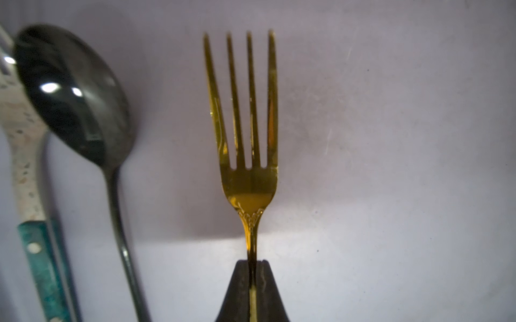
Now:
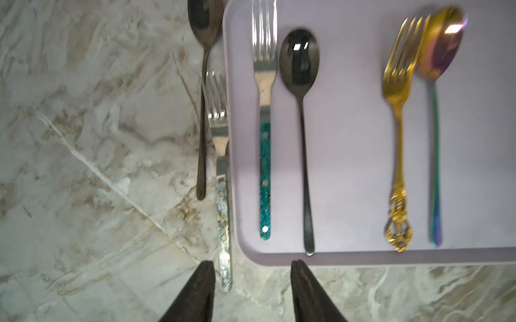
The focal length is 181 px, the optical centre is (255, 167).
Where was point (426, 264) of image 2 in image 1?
out of view
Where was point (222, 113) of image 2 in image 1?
out of view
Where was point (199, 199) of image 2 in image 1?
out of view
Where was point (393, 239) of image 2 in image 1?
out of view
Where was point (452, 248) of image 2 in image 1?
out of view
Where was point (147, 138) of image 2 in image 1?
out of view
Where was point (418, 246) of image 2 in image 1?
out of view
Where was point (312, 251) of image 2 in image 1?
out of view
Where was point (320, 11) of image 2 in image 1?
out of view
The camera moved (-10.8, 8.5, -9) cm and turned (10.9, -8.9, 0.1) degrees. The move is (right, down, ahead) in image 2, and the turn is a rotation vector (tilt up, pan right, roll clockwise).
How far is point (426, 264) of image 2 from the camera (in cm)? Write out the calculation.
Match in image 1: out of view, so can't triangulate
Estimated depth ≈ 18.7 cm
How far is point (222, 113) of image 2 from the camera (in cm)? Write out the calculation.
Match in image 1: out of view, so can't triangulate
Estimated depth ≈ 20.0 cm
